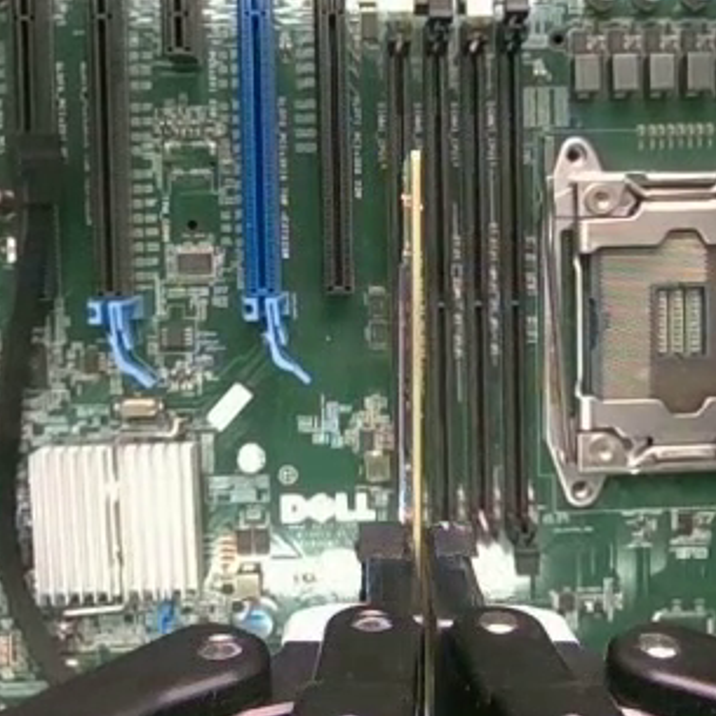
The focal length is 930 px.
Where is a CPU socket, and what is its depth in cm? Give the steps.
Position in the image: (672, 271)
Edge pixels: (673, 174), (682, 472)
Span in pixels = sqrt((682 - 673)^2 + (472 - 174)^2) = 298 px
Real span ≈ 8.3 cm
Depth = focal length * real span / span in pixels = 930 * 8.3 / 298 = 25.9 cm
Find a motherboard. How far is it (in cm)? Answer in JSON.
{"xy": [496, 163], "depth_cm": 25.6}
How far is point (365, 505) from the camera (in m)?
0.26
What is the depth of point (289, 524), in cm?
25.9
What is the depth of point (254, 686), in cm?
9.6
